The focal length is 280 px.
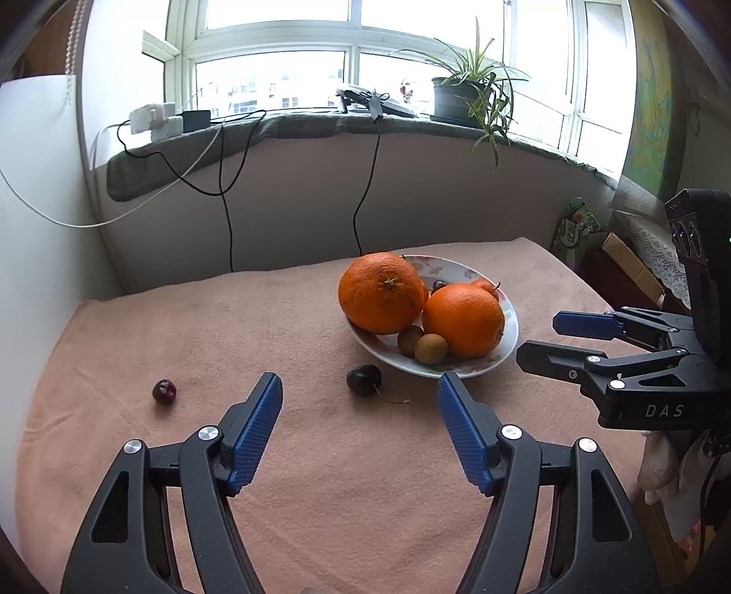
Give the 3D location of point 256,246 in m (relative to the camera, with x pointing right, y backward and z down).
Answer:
(-0.183, -0.466, -0.102)

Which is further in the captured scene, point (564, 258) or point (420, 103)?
point (420, 103)

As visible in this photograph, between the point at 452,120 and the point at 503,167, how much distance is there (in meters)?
0.162

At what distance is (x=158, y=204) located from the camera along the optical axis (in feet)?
1.191

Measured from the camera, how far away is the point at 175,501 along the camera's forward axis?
0.130m

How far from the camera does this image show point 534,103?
1170 mm

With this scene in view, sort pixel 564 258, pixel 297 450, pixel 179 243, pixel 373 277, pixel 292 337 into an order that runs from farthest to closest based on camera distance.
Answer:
1. pixel 564 258
2. pixel 179 243
3. pixel 292 337
4. pixel 373 277
5. pixel 297 450

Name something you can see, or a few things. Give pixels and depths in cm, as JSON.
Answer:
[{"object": "pink cloth", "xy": [320, 457], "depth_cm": 17.7}, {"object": "bag", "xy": [574, 229], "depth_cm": 66.0}, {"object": "floral plate", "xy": [505, 352], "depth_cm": 22.2}, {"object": "potted plant", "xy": [462, 92], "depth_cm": 44.2}]

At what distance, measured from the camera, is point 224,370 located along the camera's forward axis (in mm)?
232

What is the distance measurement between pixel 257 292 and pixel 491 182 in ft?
1.797

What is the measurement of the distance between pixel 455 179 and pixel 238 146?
41.9 cm

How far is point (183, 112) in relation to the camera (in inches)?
13.00

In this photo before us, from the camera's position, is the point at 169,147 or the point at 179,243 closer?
the point at 169,147

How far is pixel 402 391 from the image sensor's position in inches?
8.90

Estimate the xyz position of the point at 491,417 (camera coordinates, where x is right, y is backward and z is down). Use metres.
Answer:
(0.044, -0.081, 0.038)

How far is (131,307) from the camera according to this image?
11.18 inches

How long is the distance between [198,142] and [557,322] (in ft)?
1.676

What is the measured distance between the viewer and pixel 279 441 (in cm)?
18.6
